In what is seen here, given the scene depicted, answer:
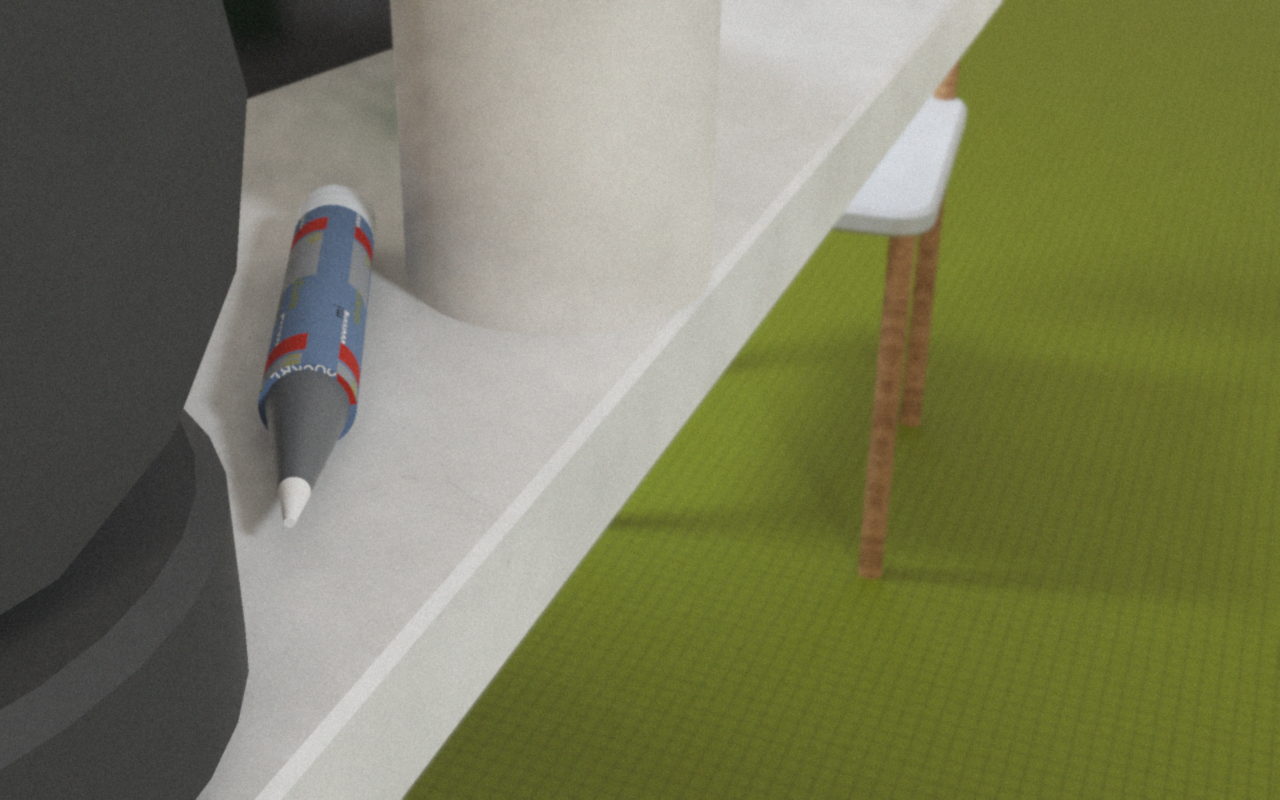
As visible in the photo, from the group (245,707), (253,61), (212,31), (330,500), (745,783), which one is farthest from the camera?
(745,783)

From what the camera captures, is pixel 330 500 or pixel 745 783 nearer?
pixel 330 500

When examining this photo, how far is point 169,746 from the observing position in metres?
0.205

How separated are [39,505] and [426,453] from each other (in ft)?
0.383

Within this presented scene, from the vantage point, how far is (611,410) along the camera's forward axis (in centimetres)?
32.2

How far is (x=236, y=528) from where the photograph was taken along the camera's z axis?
279mm

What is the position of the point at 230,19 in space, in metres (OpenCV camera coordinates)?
(-0.118, -0.109, 0.469)

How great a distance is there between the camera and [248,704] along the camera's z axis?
0.238 m

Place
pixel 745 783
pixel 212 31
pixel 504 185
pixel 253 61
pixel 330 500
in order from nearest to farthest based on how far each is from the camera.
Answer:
pixel 212 31, pixel 330 500, pixel 504 185, pixel 253 61, pixel 745 783

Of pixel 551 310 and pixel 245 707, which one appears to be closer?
pixel 245 707

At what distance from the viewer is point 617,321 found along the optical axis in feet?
1.141

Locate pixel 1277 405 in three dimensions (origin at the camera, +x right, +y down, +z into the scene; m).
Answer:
(0.898, 0.008, 2.294)

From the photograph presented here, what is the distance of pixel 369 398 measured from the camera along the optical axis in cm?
32.1

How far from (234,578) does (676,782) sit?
1.412m

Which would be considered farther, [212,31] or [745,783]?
[745,783]

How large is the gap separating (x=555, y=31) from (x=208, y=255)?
0.425 ft

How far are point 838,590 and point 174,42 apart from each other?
1.737 meters

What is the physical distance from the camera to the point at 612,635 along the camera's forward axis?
70.92 inches

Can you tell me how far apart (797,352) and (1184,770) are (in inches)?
37.95

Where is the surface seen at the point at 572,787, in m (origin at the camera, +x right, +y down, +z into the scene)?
(-0.066, 0.377, 1.585)

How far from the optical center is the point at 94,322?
0.621 ft

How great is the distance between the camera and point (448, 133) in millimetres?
332
